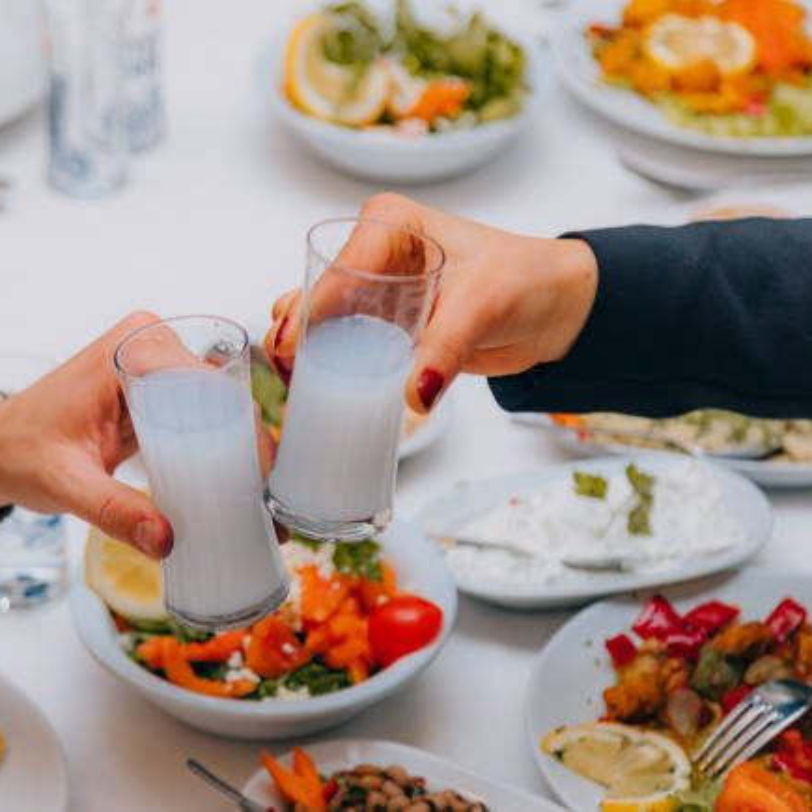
Query: What's the depth to the tall glass of raki at 351,376?
Result: Approximately 788 mm.
Query: Compare the white cloudy drink at 208,495 with the white bowl at 280,714 and say which is bigger.
Result: That would be the white bowl.
Query: Estimate the camera's range to the white bowl at 280,714.
Result: Approximately 902 mm.
Query: Between the meze dish at 280,644 and the white cloudy drink at 208,495, what's closest to the camera?
Result: The white cloudy drink is closer.
Query: How much length does the tall glass of raki at 351,376 have?
Result: It comes to about 126 mm.
